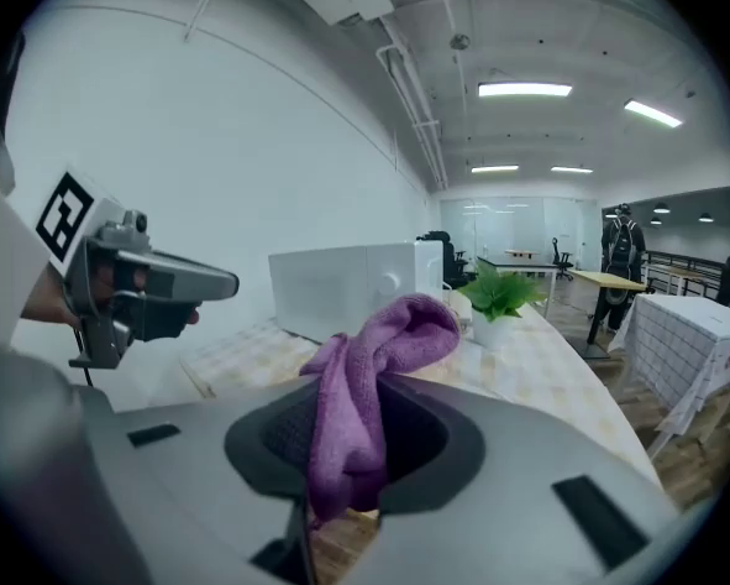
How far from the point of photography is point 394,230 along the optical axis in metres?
2.418

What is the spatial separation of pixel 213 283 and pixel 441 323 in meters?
0.182

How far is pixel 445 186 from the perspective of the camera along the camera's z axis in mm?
4611

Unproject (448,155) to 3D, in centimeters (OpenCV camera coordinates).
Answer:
(232.6, -367.9, 412.4)

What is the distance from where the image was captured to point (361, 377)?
0.088 meters

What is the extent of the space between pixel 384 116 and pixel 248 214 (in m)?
2.559

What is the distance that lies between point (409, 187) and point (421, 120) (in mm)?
1155

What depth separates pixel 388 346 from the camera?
10.3 cm

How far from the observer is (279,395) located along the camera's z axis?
0.072m

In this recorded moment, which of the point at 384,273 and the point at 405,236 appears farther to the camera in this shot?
the point at 405,236

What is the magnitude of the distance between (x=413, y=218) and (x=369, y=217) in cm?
185.2

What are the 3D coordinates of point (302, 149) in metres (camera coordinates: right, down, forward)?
(-0.374, -0.867, 0.915)

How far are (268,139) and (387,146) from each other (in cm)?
197.2

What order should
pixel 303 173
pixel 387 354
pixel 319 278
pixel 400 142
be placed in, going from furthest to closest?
pixel 400 142, pixel 303 173, pixel 319 278, pixel 387 354

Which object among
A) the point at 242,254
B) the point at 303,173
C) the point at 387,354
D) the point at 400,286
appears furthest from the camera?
the point at 303,173

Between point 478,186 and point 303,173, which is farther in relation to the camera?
point 478,186

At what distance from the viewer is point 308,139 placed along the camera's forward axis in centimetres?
93.9

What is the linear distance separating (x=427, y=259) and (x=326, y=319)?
10.86 inches

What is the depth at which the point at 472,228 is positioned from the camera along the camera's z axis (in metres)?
4.815

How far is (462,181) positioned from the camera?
179.04 inches

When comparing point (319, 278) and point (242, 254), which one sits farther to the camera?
point (242, 254)

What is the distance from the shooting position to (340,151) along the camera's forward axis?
124.9cm

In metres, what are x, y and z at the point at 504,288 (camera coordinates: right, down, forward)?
(0.311, -0.006, 0.365)
